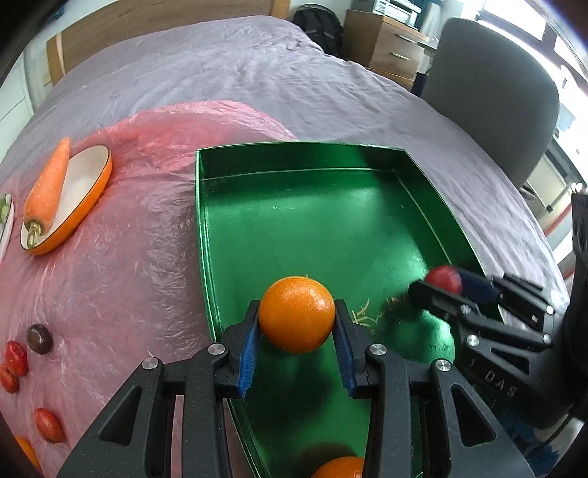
Quick one: depth of the green tray at (312, 162)? A rough figure will do.

20 centimeters

I want to know how far the spot at (156, 193) is from the camera. A rough figure will do.

16 centimeters

How far away from the viewer does the spot at (112, 280) sit? A rough figure will do.

12 centimeters

Is the apple at (443, 278) more in the foreground than the spot at (363, 115)?

yep

What's the range from the camera to the pink sheet at (121, 257)? A rough figure will do.

13 centimeters

How far away does the spot at (325, 415) sit from the point where this was shot? A rough figure will do.

11 centimeters

How far into the scene is the spot at (305, 412), counting from the camera? A rough figure will do.

11 centimeters

